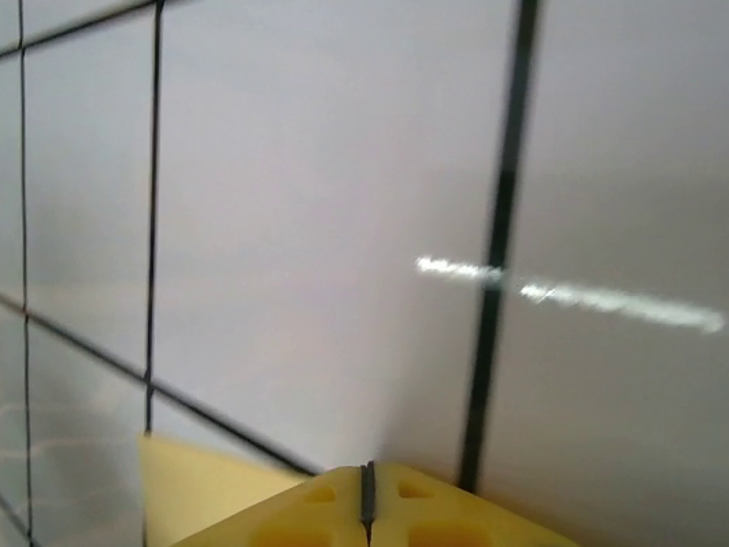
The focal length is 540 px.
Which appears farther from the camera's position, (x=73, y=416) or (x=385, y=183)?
(x=73, y=416)

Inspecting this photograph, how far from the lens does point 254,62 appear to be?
4.44 inches

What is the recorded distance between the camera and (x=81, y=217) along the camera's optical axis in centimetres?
17.3

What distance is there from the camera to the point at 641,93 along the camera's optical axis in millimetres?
66

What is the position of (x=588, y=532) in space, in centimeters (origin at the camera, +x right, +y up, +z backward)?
(3.0, -3.5, -7.2)

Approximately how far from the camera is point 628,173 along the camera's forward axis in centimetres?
6.7

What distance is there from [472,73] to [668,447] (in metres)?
0.057

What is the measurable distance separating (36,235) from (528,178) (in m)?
0.191

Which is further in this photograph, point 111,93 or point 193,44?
point 111,93

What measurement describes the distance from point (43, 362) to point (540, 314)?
19.8cm

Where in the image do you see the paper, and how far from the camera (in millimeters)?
[202, 490], 134 millimeters

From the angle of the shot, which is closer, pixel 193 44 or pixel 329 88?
pixel 329 88

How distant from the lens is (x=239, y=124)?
117mm

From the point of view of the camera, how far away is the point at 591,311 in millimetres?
71

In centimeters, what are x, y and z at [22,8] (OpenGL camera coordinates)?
(-12.3, 9.5, -19.6)

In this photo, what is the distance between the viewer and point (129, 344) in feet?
0.509

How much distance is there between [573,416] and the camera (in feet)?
0.238
